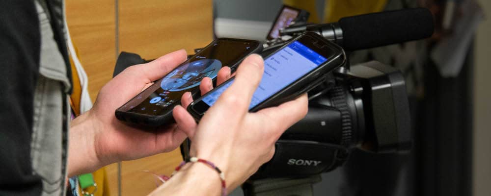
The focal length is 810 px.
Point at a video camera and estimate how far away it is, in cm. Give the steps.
Pixel: (348, 95)
Opposite edges: (295, 175), (407, 9)
Size in pixels = sqrt((407 - 295)^2 + (175 - 9)^2) = 200 px
Real size: about 22.7 cm
Depth = focal length * real size / size in pixels = 810 * 22.7 / 200 = 91.9 cm
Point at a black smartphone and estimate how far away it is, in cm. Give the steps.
Pixel: (284, 73)
Opposite edges: (191, 114), (341, 48)
Size in pixels = sqrt((341 - 191)^2 + (114 - 48)^2) = 164 px
Real size: about 15.8 cm
Depth = focal length * real size / size in pixels = 810 * 15.8 / 164 = 78.0 cm
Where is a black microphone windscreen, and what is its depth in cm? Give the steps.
Pixel: (386, 28)
Opposite edges: (342, 34), (432, 21)
Size in pixels = sqrt((432 - 342)^2 + (34 - 21)^2) = 91 px
Real size: about 10.2 cm
Depth = focal length * real size / size in pixels = 810 * 10.2 / 91 = 90.8 cm
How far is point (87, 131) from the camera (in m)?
0.849
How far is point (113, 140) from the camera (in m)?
0.831
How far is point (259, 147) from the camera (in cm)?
71.8
